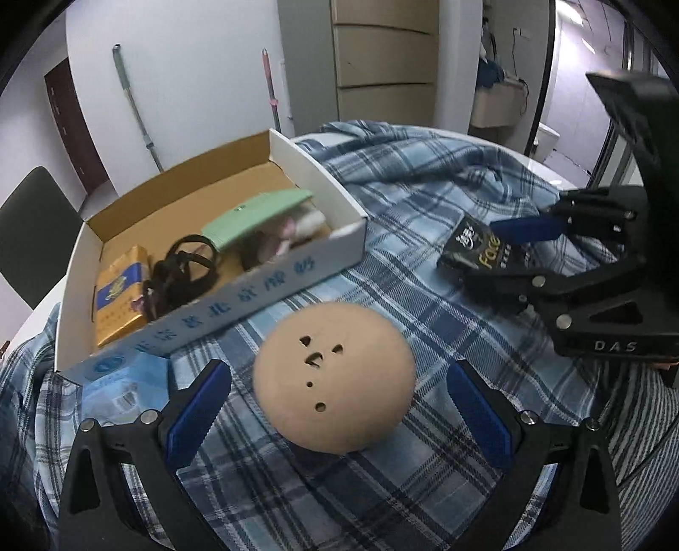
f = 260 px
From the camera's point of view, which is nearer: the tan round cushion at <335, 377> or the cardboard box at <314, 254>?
tan round cushion

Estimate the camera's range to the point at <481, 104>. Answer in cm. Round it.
120

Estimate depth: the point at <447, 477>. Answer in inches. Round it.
4

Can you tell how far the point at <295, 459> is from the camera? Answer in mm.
108

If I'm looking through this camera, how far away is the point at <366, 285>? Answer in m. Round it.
0.17

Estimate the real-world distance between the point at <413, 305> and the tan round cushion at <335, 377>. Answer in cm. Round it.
7

